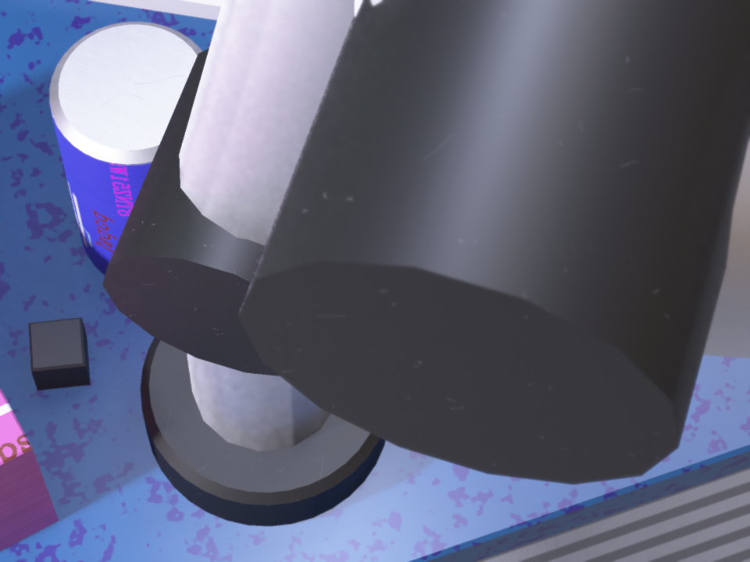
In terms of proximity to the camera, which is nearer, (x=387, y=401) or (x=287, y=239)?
(x=287, y=239)

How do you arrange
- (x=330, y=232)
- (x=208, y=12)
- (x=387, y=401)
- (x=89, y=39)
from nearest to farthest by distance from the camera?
(x=330, y=232), (x=387, y=401), (x=89, y=39), (x=208, y=12)

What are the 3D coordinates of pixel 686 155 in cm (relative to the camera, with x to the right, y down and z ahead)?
(5.2, -2.1, 32.2)

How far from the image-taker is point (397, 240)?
0.998 ft

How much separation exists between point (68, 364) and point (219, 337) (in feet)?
0.572

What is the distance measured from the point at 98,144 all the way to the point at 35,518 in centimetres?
16.0

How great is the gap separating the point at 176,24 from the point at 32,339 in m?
0.185

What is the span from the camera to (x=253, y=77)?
52.5 centimetres

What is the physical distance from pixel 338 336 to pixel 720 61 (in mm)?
82

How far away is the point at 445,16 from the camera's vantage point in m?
0.326

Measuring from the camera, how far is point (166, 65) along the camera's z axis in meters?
0.758

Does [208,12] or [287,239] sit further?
[208,12]

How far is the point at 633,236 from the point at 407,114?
4.3cm

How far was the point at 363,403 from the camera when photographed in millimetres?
356

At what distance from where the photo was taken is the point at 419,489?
81.2 cm

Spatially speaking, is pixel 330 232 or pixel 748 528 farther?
pixel 748 528

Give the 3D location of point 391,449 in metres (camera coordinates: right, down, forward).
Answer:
(0.007, 0.073, 0.820)

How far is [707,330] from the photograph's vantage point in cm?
33.7

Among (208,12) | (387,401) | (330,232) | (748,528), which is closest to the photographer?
(330,232)

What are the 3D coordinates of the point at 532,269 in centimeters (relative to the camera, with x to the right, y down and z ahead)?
(2.5, -0.2, 30.0)

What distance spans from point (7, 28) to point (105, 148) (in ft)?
0.632

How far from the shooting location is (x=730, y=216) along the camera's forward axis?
1.109ft

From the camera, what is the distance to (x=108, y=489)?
2.650 feet
